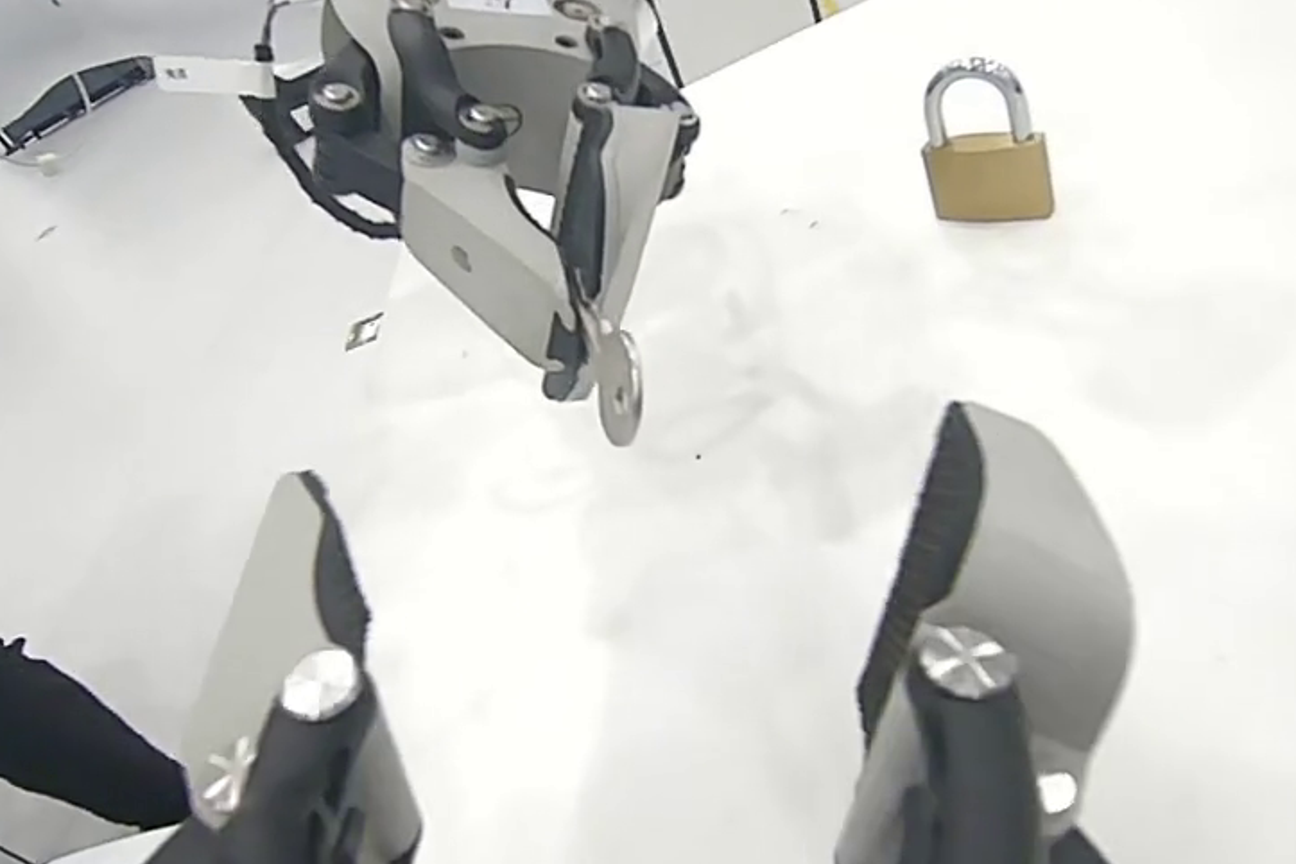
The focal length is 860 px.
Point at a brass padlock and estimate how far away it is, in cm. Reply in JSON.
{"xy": [979, 176], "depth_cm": 32.9}
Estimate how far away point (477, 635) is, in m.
0.304
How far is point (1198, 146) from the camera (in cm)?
31.6
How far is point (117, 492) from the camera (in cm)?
247.0
